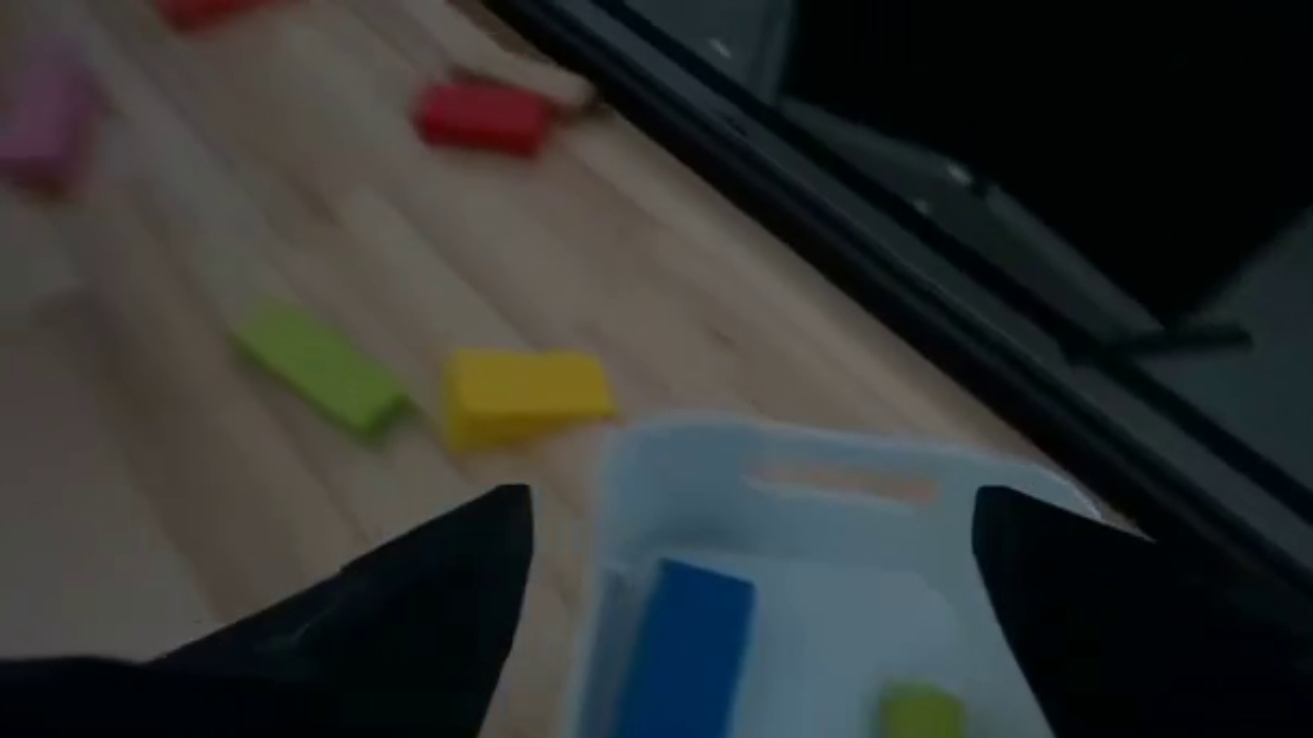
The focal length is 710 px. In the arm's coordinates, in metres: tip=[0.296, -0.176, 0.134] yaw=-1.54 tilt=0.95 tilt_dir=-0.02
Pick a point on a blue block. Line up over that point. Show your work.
Blue block: at (678, 641)
Spot straight below the gripper: (698, 674)
Error right in the image ~ -0.006 m
Error up in the image ~ 0.009 m
Image right, in the arm's axes = (cos(yaw), sin(yaw)) = (cos(-1.54), sin(-1.54)) = (0.031, -1.000)
Image up, in the arm's axes = (-sin(yaw), cos(yaw)) = (1.000, 0.031)
Move = error right * image right + error up * image up = -0.006 * (0.031, -1.000) + 0.009 * (1.000, 0.031) = (0.009, 0.006) m
Target = tip + move = (0.296, -0.176) + (0.009, 0.006) = (0.305, -0.170) m
Length of the move = sqrt(0.009**2 + 0.006**2) = 0.011 m
Lined up already (within 0.02 m)? 0.011 < 0.02, so yes
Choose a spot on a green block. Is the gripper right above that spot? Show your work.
Green block: at (920, 732)
Spot straight below the gripper: (698, 674)
Error right in the image ~ 0.071 m
Error up in the image ~ -0.012 m
Image right, in the arm's axes = (cos(yaw), sin(yaw)) = (cos(-1.54), sin(-1.54)) = (0.031, -1.000)
Image up, in the arm's axes = (-sin(yaw), cos(yaw)) = (1.000, 0.031)
Move = error right * image right + error up * image up = 0.071 * (0.031, -1.000) + (-0.012) * (1.000, 0.031) = (-0.010, -0.071) m
Target = tip + move = (0.296, -0.176) + (-0.010, -0.071) = (0.286, -0.247) m
Length of the move = sqrt((-0.010)**2 + (-0.071)**2) = 0.072 m
Lined up (within 0.02 m)? 0.072 >= 0.02, so no
